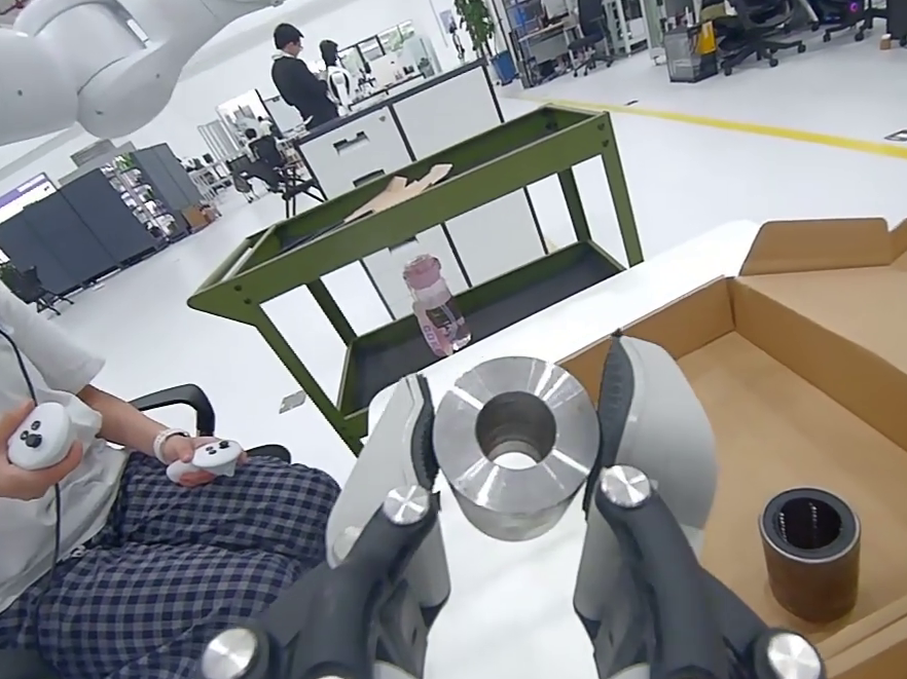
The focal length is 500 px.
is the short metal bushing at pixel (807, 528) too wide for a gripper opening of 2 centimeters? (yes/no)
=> Yes
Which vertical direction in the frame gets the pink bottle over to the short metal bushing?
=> Down
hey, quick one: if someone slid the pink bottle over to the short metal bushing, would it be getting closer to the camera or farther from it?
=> Closer
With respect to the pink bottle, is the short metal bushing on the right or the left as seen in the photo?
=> Right
